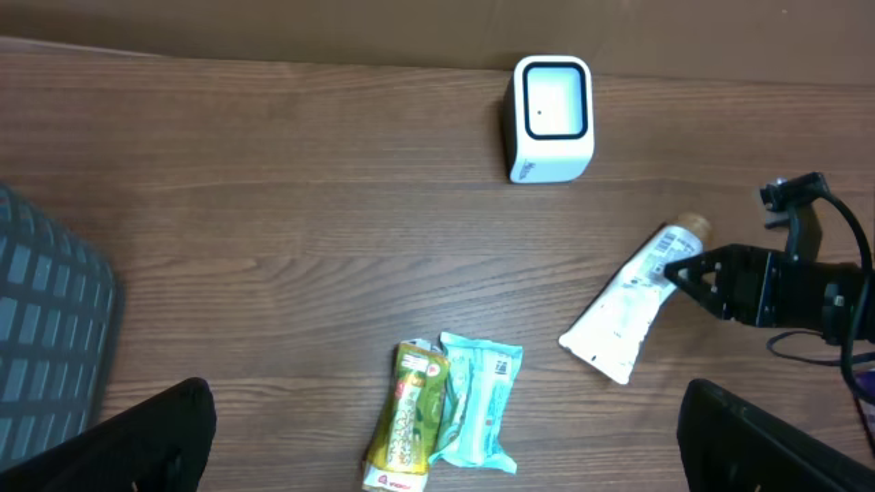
Question: What is the depth gap between the gripper fingertips and the teal packet located at column 484, row 361, along the approach direction only? No need to be exact.
Answer: Measured along the approach axis, the fingertips are short of the teal packet located at column 484, row 361 by 0.28 m.

Question: For alignment with the grey plastic basket located at column 59, row 286, what lateral step should the arm take? No need to be exact.
Answer: For the fingers to line up with the grey plastic basket located at column 59, row 286, the hand should shift 0.28 m left.

Question: Is the teal packet located at column 484, row 361 left or right of the gripper, and by how much? No need to be exact.
Answer: The TCP must translate sideways to align with the teal packet located at column 484, row 361, by 0.04 m right.

